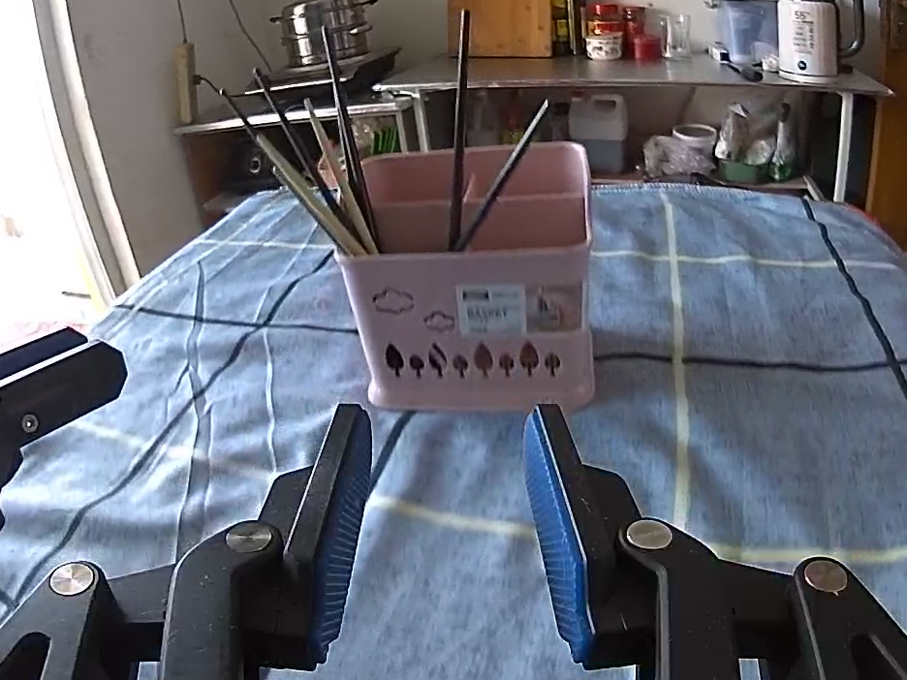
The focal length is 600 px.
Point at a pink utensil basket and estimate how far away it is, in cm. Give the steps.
Position in the image: (482, 328)
Edge pixels: (345, 282), (588, 276)
Apparent size = √((588 − 345)² + (282 − 276)²) = 243 px
Actual size ≈ 13.9 cm
Depth = focal length × actual size ÷ apparent size = 600 × 13.9 ÷ 243 = 34.3 cm
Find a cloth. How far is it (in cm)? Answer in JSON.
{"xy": [788, 403], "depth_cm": 32.1}
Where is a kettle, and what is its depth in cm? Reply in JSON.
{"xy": [815, 49], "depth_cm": 101.4}
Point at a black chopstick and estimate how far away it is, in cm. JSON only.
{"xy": [471, 232], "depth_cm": 31.4}
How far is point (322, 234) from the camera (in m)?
0.652
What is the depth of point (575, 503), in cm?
8.8
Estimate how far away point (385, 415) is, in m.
0.374
